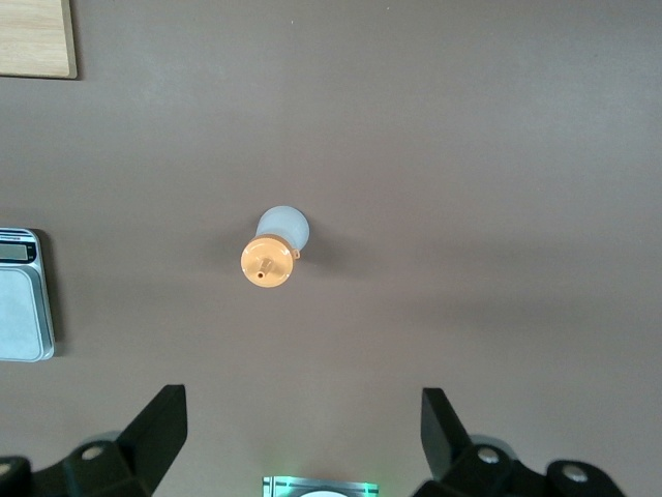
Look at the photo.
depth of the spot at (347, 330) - 23.4 inches
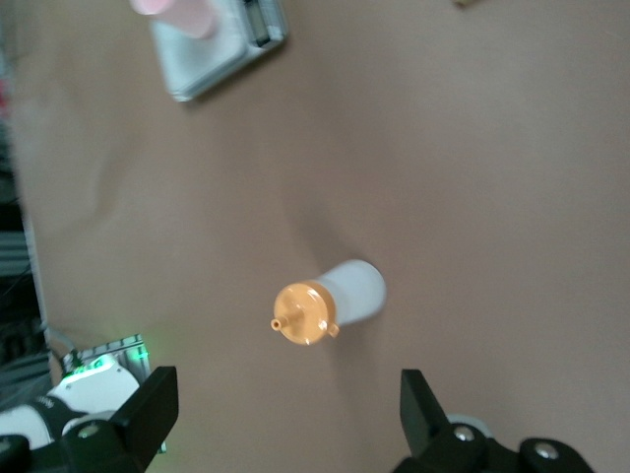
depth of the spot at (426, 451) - 3.8 inches
